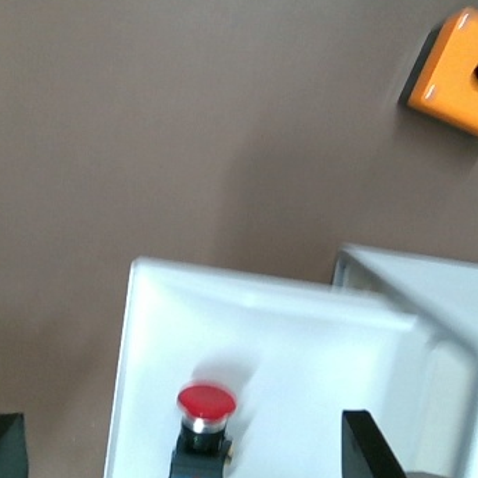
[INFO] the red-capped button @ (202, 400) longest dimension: 36 mm
